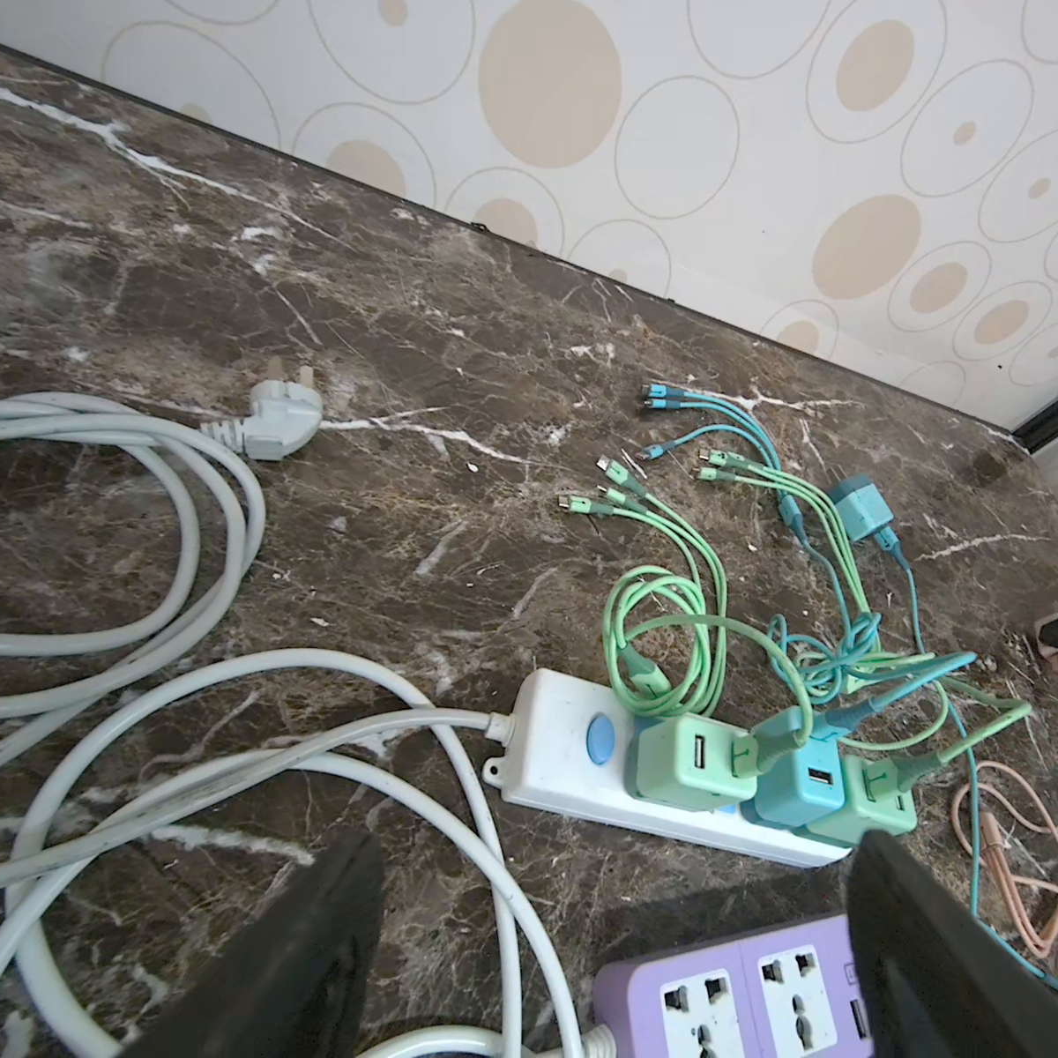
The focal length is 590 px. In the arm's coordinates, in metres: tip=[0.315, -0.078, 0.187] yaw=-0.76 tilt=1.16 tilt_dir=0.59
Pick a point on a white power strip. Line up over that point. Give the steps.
White power strip: at (547, 773)
Going straight down, the gripper lands at: (397, 951)
Offset right in the image ≈ 0.045 m
Offset up in the image ≈ 0.058 m
Image right, in the arm's axes = (cos(yaw), sin(yaw)) = (cos(-0.76), sin(-0.76)) = (0.725, -0.689)
Image up, in the arm's axes = (-sin(yaw), cos(yaw)) = (0.689, 0.725)
Move = offset right × image right + offset up × image up = 0.045 × (0.725, -0.689) + 0.058 × (0.689, 0.725) = (0.073, 0.011) m
Goal = tip + move = (0.315, -0.078) + (0.073, 0.011) = (0.388, -0.067) m
Distance to move = √(0.073² + 0.011²) = 0.074 m
Already lined up (within 0.02 m)? 0.074 ≥ 0.02, so no
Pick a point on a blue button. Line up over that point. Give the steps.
Blue button: at (599, 733)
Going straight down, the gripper lands at: (397, 951)
Offset right in the image ≈ 0.068 m
Offset up in the image ≈ 0.076 m
Image right, in the arm's axes = (cos(yaw), sin(yaw)) = (cos(-0.76), sin(-0.76)) = (0.725, -0.689)
Image up, in the arm's axes = (-sin(yaw), cos(yaw)) = (0.689, 0.725)
Move = offset right × image right + offset up × image up = 0.068 × (0.725, -0.689) + 0.076 × (0.689, 0.725) = (0.102, 0.008) m
Goal = tip + move = (0.315, -0.078) + (0.102, 0.008) = (0.417, -0.070) m
Distance to move = √(0.102² + 0.008²) = 0.102 m
Already lined up (within 0.02 m)? 0.102 ≥ 0.02, so no
